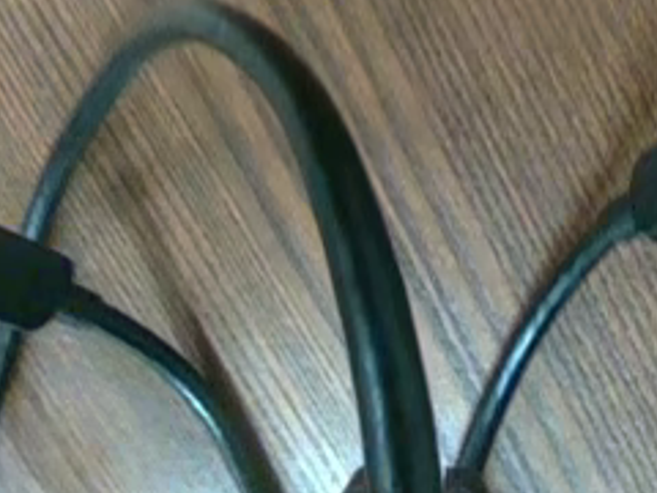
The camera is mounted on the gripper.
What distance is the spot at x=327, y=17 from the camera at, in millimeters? Roughly 162 mm.
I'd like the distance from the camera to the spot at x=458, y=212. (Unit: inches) Roughly 6.6 in.
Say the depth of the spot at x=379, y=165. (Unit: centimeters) Roughly 16.8 cm.
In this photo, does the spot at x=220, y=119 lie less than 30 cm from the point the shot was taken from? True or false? True.
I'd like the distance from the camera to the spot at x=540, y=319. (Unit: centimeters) Roughly 16.9 cm.
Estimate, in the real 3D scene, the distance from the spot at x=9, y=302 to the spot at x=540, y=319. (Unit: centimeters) Roughly 9.7 cm.
